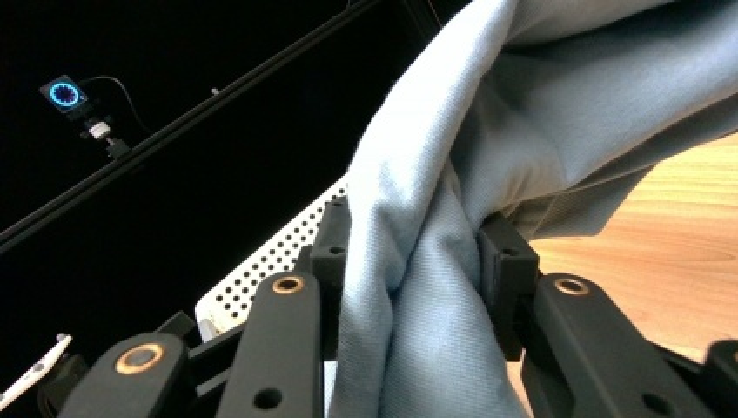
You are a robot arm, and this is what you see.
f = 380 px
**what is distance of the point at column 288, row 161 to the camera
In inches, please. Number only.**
49

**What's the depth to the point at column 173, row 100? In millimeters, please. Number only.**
1064

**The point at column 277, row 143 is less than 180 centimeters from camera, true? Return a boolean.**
true

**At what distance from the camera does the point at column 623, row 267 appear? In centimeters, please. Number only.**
28

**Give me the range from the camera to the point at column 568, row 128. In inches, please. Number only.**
4

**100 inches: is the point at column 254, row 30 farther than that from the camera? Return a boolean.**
false

